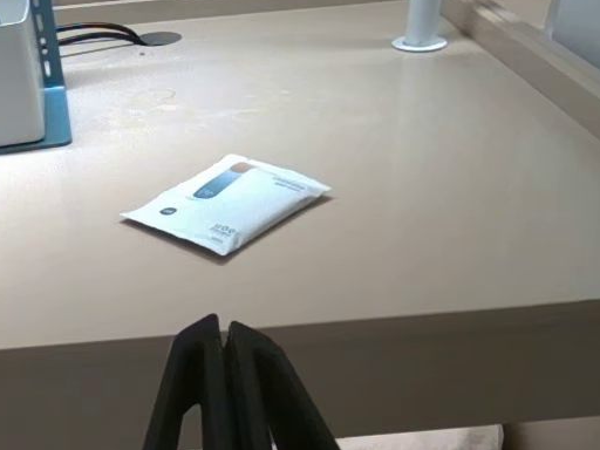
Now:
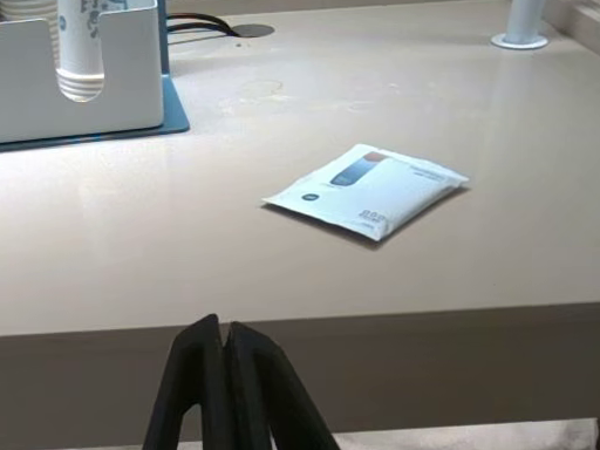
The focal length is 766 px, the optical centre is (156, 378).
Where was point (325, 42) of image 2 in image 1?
[228, 49]
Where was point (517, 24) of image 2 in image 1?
[415, 27]
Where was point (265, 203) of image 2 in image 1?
[124, 218]
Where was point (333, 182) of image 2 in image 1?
[196, 194]
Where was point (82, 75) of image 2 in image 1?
out of view
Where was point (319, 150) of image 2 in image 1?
[196, 161]
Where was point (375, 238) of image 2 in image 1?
[222, 253]
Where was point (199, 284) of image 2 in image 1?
[38, 304]
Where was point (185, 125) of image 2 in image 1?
[68, 139]
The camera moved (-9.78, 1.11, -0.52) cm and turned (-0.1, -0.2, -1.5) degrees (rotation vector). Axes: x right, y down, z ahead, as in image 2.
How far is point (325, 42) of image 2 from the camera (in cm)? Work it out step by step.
Same point in image 1: (228, 49)
Lens distortion: small
Corrected for the turn = (228, 49) rotated by (0.1, 0.2, 1.5) degrees = (239, 49)
Disparity in x = 239 − 325 = -86 px
Pixels from centre = 239 − 156 = 83 px
Depth = (focal length × move right − pixels from centre × move ahead) ÷ disparity = (766 × (-9.78) − 83 × (-0.52)) ÷ (-86) = (-7491.48 − (-43.16)) ÷ (-86) = -7448.32 ÷ (-86) = 86.6 cm
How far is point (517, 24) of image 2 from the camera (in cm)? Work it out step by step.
Same point in image 1: (415, 27)
Lens distortion: small
Corrected for the turn = (415, 27) rotated by (0.1, 0.2, 1.5) degrees = (427, 32)
Disparity in x = 427 − 517 = -90 px
Pixels from centre = 427 − 156 = 271 px
Depth = (focal length × move right − pixels from centre × move ahead) ÷ disparity = (766 × (-9.78) − 271 × (-0.52)) ÷ (-90) = (-7491.48 − (-140.92)) ÷ (-90) = -7350.56 ÷ (-90) = 81.7 cm
